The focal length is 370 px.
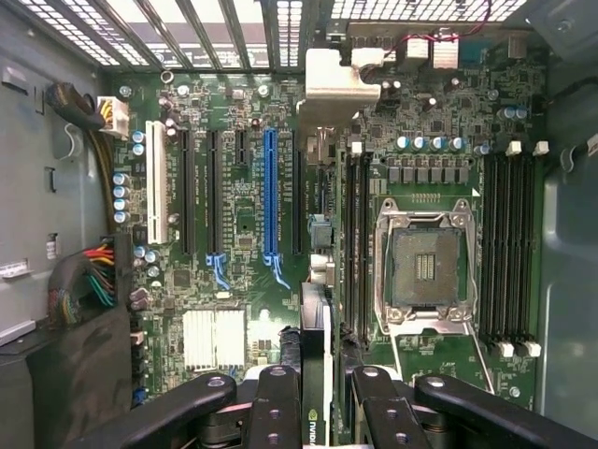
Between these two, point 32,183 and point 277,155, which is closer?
point 32,183

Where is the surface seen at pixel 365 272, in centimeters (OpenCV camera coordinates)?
(5.0, 3.3, 27.5)

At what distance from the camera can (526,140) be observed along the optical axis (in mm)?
268

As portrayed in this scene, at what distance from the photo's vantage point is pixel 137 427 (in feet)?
0.257

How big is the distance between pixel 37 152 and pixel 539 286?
349mm

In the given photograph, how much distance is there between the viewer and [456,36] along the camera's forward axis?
0.239m

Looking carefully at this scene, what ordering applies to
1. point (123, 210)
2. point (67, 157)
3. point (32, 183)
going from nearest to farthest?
point (32, 183), point (67, 157), point (123, 210)

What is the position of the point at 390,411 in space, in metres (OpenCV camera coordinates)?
(0.021, 0.042, 0.084)

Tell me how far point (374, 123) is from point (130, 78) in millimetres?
180

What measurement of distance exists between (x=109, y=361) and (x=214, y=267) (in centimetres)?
9.0

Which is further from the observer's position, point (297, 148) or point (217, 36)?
point (297, 148)

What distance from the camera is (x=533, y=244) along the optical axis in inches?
10.89

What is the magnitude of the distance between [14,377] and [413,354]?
0.247 m

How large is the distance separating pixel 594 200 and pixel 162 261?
298 millimetres

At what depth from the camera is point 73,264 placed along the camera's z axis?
21.2 cm

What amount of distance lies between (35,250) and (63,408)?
8.4 cm

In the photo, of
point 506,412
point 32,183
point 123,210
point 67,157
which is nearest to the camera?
point 506,412

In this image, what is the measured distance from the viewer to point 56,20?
19.0 centimetres

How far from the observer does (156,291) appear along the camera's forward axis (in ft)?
0.897

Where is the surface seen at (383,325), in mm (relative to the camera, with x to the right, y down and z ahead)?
(64, 72, 276)

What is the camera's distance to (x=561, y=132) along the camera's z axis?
0.260m

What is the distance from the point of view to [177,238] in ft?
0.890

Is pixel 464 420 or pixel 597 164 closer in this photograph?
pixel 464 420
